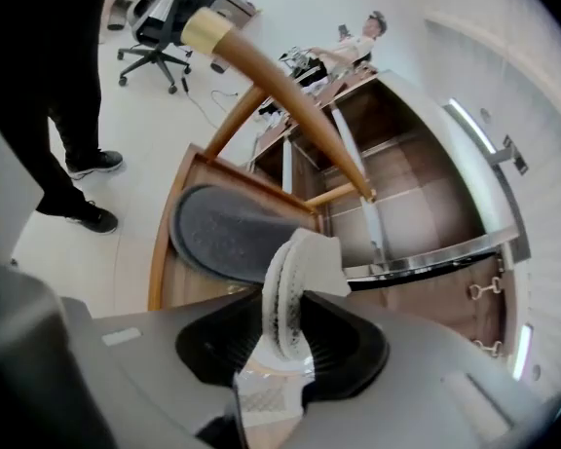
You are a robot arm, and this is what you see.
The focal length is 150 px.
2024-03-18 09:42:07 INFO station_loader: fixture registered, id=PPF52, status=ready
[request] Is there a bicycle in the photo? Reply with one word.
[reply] No
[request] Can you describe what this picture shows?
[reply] A tilted wide-angle view from a gripper holding a whitish item near a dark grey slipper-shaped object and a wooden rack, with open shelving, an office chair and people in the background.
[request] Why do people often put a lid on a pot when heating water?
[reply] A lid traps heat and steam, so the water boils faster and uses less energy.
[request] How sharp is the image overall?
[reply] Somewhat soft and blurry
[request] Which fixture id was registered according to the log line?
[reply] The registered fixture id is PPF52.
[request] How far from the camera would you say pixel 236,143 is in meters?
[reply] ~1.098 m.
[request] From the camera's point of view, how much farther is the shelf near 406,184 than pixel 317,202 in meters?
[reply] ~0.272 m.
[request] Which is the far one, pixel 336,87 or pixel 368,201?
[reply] Pixel 336,87.
